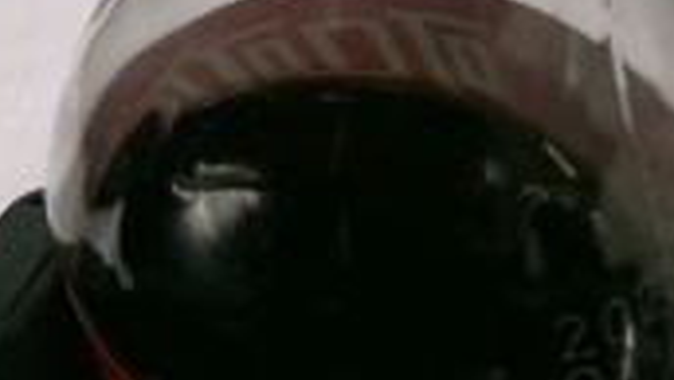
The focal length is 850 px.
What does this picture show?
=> It shows a blurry close-up of a clear, shiny rounded object with a very dark interior and a dull reddish band carrying pale lettering.
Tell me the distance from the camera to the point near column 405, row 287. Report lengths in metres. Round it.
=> About 0.07 m.
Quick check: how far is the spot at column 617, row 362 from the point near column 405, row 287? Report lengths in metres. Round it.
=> They're about 0.02 m apart.
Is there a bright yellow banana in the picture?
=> No, there isn't.
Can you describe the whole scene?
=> A glossy, transparent rounded object fills most of the view, with a black middle and a curved reddish band with pale markings above it. Faint printed digits show at the lower right, and several whitish reflections sit on the surface. A pale background and a dark shape are visible at the left edge.
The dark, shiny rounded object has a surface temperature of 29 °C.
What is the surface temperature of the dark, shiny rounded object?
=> Its surface temperature is 29 °C.
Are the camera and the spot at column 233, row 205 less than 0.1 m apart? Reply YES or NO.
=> YES.
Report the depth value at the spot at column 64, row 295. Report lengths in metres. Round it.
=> Around 0.08 m.
